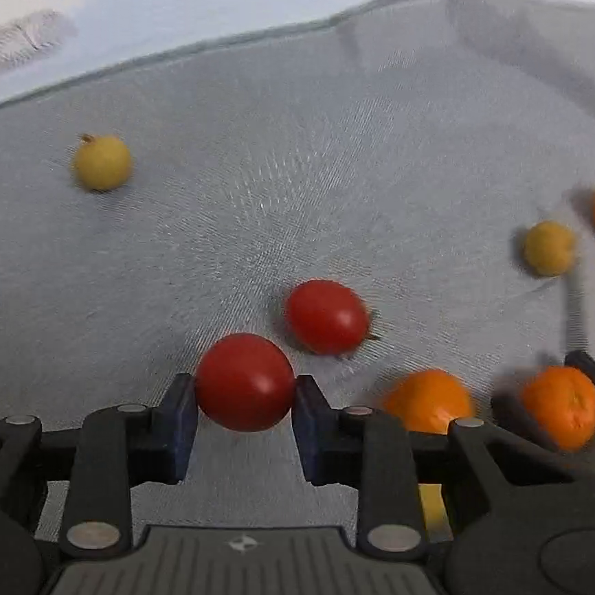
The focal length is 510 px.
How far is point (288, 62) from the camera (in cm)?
26.6
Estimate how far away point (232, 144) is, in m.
0.242
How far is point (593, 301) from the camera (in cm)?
20.9
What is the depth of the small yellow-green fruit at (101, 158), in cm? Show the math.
True size ≈ 2.5 cm
Edges: (100, 191), (103, 136)
Size in pixels = √((103 - 100)² + (191 - 136)²) = 55 px
Distance = focal length × true size / size in pixels = 510 × 2.5 / 55 = 23.2 cm
